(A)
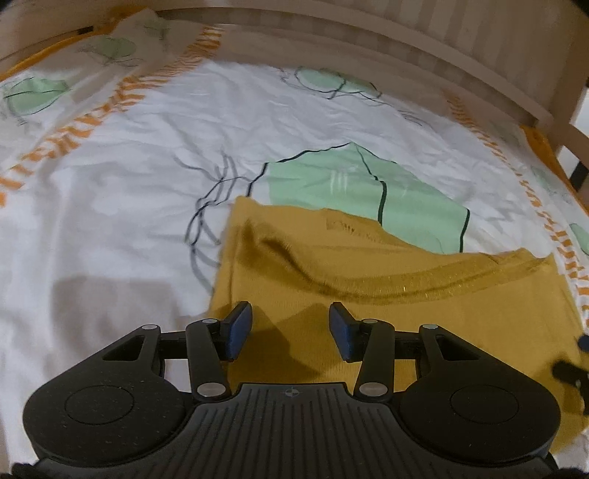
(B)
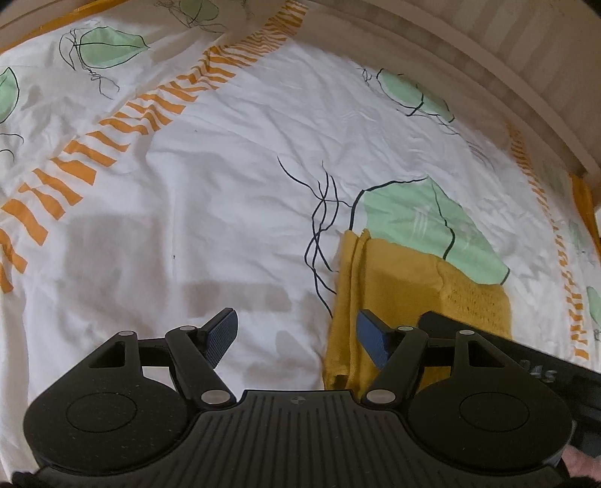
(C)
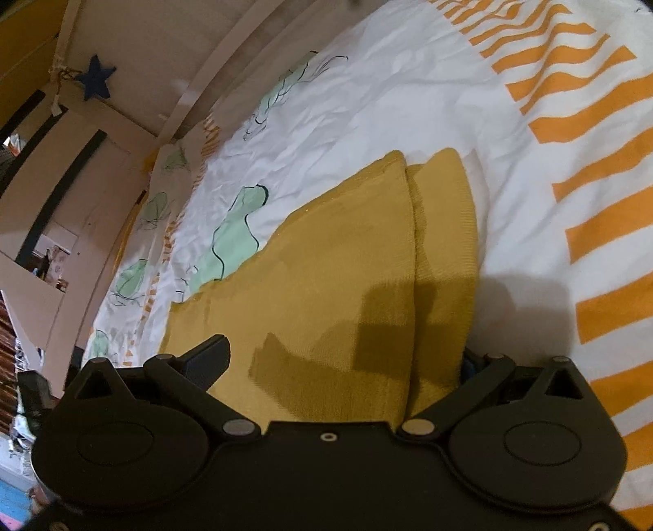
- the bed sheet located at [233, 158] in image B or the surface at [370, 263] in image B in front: The surface at [370, 263] in image B
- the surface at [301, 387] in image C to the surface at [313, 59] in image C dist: 630 millimetres
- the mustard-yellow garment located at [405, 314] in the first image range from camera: 171 millimetres
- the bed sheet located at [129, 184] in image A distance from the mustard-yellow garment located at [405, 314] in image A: 252 millimetres
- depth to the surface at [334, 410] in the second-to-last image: 57 millimetres
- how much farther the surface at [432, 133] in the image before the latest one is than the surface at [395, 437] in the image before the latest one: 429 millimetres
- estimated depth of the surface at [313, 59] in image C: 529 millimetres
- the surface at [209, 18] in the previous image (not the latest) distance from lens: 434 millimetres
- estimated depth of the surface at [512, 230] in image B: 381 millimetres
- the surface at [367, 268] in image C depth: 151 millimetres
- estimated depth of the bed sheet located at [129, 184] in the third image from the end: 216 millimetres
